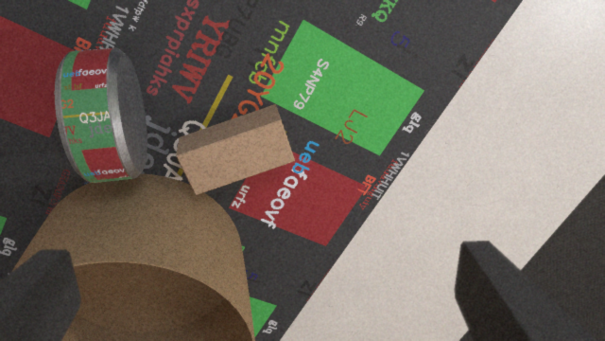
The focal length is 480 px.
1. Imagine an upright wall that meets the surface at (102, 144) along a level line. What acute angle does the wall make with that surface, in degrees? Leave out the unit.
89
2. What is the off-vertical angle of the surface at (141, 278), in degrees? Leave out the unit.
90
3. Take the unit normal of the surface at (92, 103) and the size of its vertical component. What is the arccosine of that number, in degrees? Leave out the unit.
30
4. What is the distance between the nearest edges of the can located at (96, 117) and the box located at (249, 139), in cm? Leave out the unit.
2
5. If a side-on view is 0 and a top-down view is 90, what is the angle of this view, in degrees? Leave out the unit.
61
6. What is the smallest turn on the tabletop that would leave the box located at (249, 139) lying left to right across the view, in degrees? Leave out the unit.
17
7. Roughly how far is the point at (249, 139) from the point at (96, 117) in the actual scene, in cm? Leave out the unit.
11
